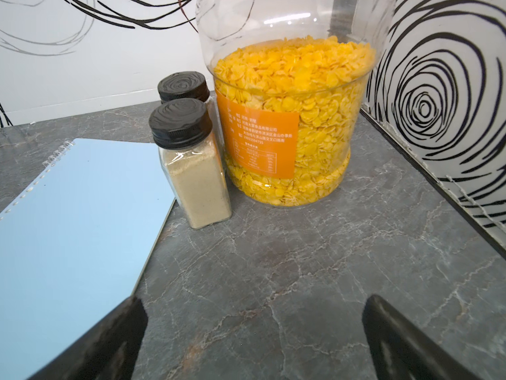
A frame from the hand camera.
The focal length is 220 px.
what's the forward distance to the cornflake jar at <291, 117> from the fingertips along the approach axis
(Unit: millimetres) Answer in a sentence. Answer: The remaining forward travel before the fingers are even with the cornflake jar at <291, 117> is 92 millimetres.
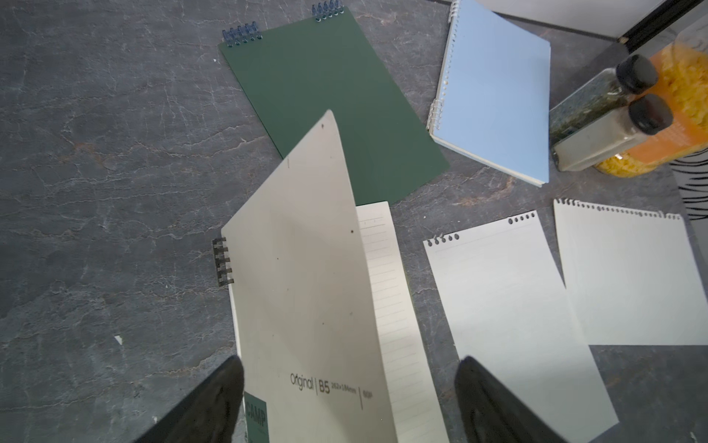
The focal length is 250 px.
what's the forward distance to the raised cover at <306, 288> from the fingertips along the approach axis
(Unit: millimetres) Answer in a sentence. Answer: The remaining forward travel before the fingers are even with the raised cover at <306, 288> is 40 millimetres.
